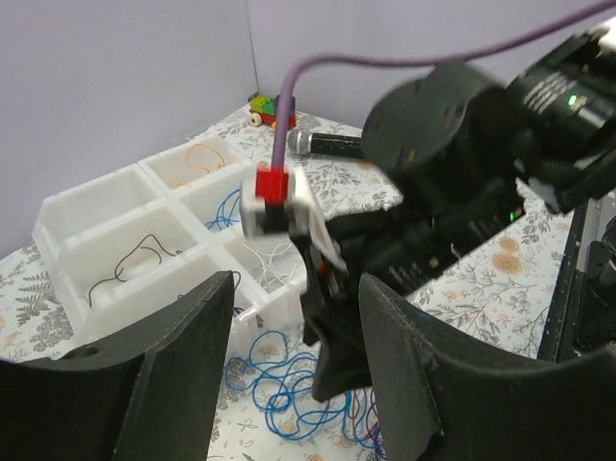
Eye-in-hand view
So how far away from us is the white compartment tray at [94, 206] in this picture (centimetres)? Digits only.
59.6
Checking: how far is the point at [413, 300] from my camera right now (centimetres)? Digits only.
51.1
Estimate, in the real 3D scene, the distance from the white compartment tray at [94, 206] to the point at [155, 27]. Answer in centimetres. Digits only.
34.2
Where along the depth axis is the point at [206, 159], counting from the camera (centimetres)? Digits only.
68.1
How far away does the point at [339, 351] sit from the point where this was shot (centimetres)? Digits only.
26.7
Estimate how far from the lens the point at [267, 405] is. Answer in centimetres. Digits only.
41.3
